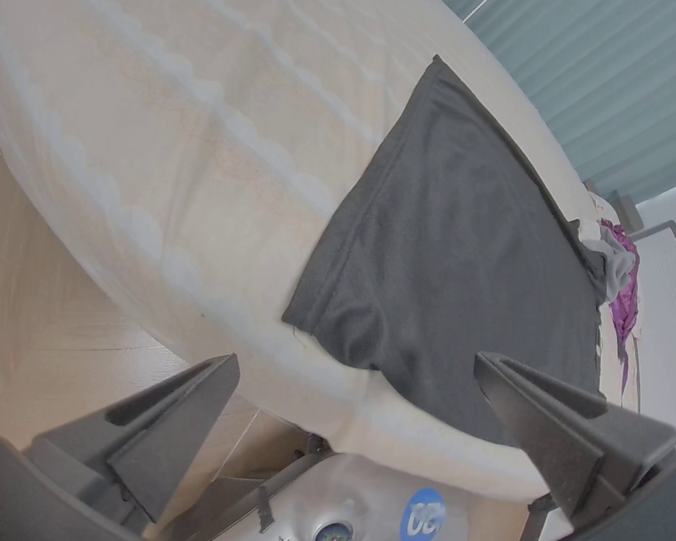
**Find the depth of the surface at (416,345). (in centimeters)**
14.8

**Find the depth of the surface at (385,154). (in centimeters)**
17.2

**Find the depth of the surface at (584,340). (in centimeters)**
31.4

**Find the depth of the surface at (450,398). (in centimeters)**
15.6

